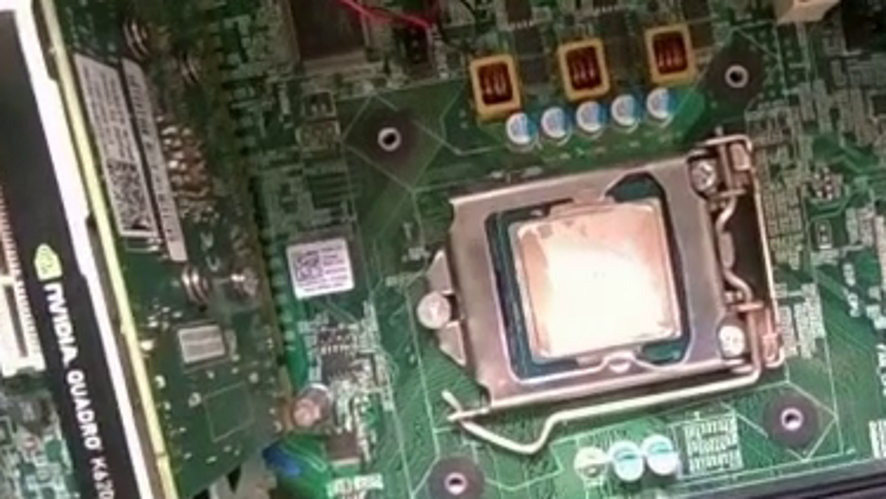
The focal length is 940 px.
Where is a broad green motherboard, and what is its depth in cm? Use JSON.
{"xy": [525, 183], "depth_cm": 19.6}
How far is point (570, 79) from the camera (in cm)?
19.2
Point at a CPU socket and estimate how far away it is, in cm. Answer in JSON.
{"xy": [610, 282], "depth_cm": 19.7}
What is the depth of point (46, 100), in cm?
12.7
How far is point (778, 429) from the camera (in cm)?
20.5
